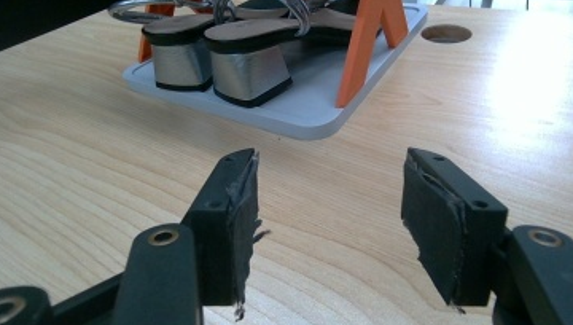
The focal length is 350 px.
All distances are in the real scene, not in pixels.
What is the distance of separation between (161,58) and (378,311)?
25.1cm

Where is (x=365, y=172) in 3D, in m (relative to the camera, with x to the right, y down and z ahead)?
(0.050, 0.006, 0.216)

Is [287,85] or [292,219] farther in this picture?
[287,85]

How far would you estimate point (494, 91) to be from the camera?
10.24 inches

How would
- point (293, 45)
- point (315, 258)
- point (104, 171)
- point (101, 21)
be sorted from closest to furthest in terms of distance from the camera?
point (315, 258), point (104, 171), point (293, 45), point (101, 21)

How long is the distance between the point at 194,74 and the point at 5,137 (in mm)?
178

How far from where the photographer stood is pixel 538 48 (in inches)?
11.78

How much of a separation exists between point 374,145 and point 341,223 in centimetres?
6.9

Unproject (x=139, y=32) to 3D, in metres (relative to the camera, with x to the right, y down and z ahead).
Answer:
(-0.198, -0.175, 0.471)

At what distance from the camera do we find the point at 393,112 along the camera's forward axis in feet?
0.848

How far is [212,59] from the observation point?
0.870 ft

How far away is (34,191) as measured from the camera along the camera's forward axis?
0.249 meters

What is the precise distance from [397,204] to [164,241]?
0.153 m

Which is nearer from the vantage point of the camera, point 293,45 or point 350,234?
point 350,234

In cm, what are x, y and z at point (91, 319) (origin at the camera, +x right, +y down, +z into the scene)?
(-3.5, 2.8, 6.4)

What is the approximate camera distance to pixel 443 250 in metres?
0.079

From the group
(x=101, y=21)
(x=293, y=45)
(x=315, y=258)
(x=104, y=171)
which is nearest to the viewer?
(x=315, y=258)

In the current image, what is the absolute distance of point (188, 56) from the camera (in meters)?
0.287

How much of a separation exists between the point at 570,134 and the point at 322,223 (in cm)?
17.4

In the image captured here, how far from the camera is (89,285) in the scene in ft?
0.606

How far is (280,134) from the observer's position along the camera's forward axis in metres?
0.256

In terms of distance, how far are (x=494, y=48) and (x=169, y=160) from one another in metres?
0.302

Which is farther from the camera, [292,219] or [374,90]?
[374,90]
